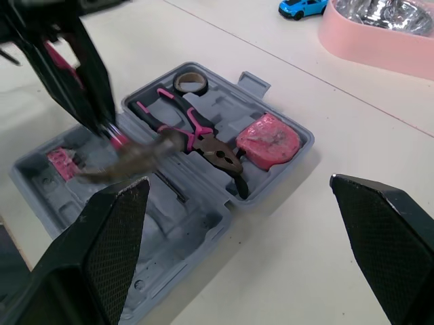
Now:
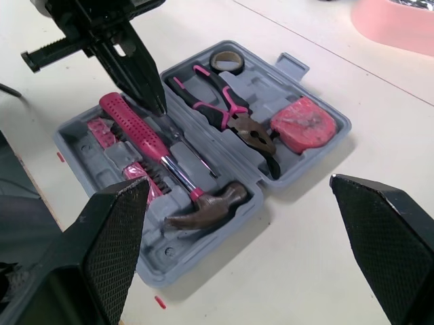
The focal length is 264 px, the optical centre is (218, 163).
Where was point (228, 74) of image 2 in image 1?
[192, 96]
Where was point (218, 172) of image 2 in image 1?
[186, 196]
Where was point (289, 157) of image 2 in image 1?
[256, 175]
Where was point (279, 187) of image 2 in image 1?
[248, 207]
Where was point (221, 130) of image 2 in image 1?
[187, 152]
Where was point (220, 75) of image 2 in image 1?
[183, 97]
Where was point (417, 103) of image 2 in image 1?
[374, 112]
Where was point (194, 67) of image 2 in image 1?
[158, 90]
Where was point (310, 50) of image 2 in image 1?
[272, 67]
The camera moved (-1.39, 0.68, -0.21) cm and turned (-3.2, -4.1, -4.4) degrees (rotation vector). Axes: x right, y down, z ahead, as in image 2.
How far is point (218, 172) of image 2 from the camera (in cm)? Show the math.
In image 1: (186, 196)
Lens distortion: small
With the camera's turn undone = (186, 196) rotated by (3.2, 4.1, 4.4) degrees = (203, 179)
Parallax in x = 203 - 218 = -15 px
Pixels from centre = 203 - 218 = -15 px
Depth = (focal length * move right - pixels from centre * move ahead) / parallax = (264 * (-1.39) - (-15) * (-0.21)) / (-15) = (-366.96 - 3.15) / (-15) = -370.11 / (-15) = 24.7 cm
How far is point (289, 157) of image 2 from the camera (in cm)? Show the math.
In image 1: (256, 175)
Lens distortion: small
With the camera's turn undone = (256, 175) rotated by (3.2, 4.1, 4.4) degrees = (275, 164)
Parallax in x = 275 - 289 = -14 px
Pixels from centre = 275 - 218 = 57 px
Depth = (focal length * move right - pixels from centre * move ahead) / parallax = (264 * (-1.39) - 57 * (-0.21)) / (-14) = (-366.96 - (-11.97)) / (-14) = -354.99 / (-14) = 25.4 cm
